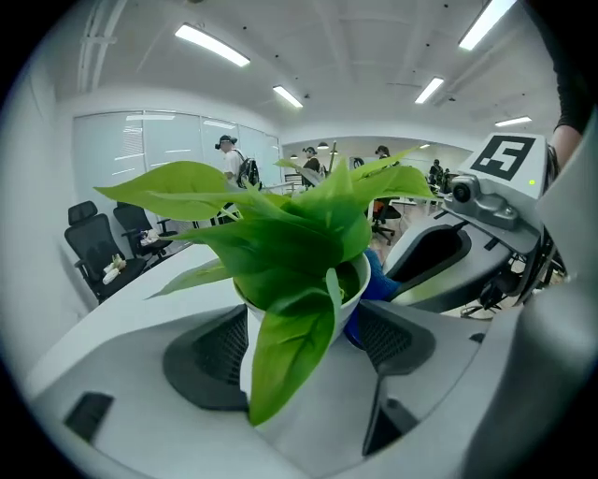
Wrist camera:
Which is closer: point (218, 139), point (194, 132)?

point (194, 132)

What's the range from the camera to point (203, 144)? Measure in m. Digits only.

2.05

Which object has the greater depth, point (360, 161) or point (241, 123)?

point (241, 123)

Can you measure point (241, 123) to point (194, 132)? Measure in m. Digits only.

1.37

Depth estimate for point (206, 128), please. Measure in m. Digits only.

2.02

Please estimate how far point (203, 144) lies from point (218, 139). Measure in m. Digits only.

0.40

